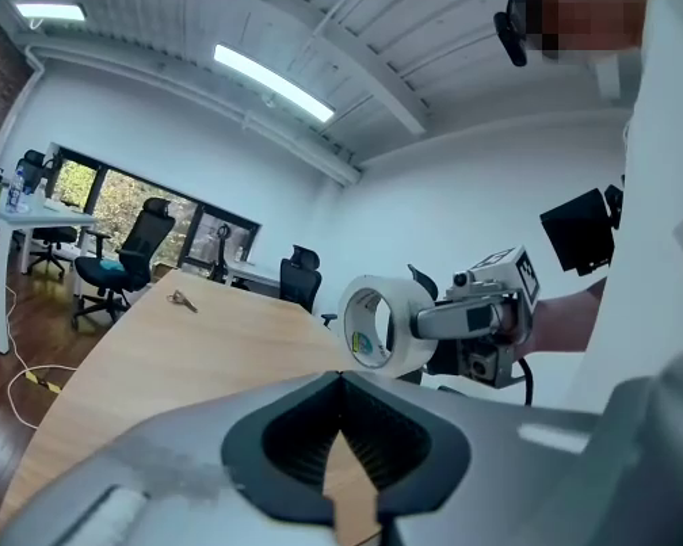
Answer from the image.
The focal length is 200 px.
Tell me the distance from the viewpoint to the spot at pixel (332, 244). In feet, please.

9.0

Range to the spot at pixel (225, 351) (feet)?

1.6

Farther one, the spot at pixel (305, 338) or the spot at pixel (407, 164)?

spot at pixel (407, 164)

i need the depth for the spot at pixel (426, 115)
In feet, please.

5.6

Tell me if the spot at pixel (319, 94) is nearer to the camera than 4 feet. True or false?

false

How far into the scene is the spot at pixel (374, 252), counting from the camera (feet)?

6.8

